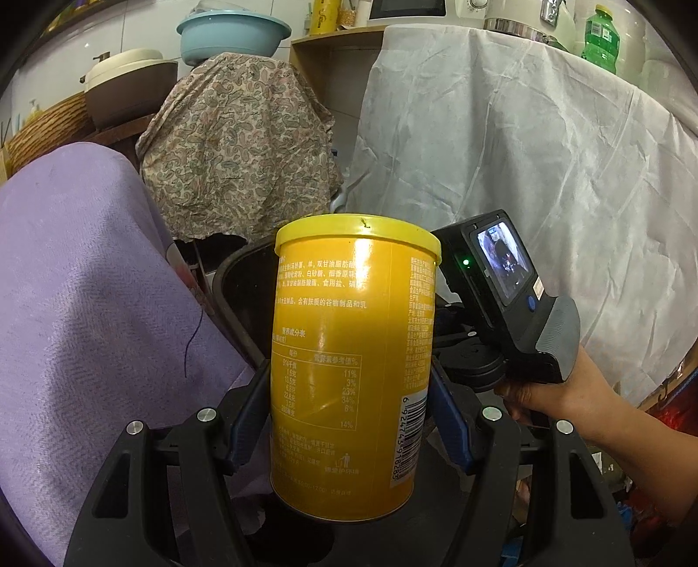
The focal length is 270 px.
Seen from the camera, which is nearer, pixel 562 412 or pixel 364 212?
pixel 562 412

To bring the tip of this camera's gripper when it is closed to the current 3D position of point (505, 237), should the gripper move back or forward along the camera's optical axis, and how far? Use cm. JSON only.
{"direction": "forward", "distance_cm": 2.1}

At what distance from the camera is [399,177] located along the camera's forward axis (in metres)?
0.460

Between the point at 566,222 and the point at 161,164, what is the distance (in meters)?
0.786

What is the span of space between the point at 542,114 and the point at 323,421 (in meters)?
0.401

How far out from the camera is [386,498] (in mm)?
73

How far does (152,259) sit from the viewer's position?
120mm

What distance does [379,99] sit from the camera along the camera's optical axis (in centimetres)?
44.2

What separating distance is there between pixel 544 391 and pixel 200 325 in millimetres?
210

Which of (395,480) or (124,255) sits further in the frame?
(124,255)

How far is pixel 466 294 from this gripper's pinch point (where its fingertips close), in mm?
73

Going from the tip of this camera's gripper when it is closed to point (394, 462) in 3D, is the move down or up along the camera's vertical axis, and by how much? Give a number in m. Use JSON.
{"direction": "down", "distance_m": 0.021}

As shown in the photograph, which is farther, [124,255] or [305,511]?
[124,255]

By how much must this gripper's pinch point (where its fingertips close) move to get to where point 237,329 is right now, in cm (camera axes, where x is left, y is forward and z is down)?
(10.9, 11.5, 0.1)

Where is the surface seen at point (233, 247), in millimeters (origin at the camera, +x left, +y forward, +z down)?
(391, 837, -155)

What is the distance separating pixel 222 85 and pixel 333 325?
66.5 centimetres

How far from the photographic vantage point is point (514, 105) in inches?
9.72

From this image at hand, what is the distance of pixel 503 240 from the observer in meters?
0.149

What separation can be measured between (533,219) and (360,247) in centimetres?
31.9

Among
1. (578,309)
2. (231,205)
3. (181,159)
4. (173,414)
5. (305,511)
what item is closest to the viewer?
(305,511)

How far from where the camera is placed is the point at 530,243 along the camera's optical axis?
0.288 metres

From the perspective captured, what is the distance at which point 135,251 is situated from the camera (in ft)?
0.353

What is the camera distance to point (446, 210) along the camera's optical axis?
17.05 inches

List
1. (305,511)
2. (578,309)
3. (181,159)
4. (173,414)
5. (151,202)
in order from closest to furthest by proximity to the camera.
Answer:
(305,511) → (173,414) → (151,202) → (578,309) → (181,159)

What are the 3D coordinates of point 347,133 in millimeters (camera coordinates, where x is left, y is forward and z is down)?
(7, 934, -637)

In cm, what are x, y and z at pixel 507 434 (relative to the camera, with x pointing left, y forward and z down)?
(-4.6, 6.1, 4.1)

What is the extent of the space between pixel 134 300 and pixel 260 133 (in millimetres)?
621
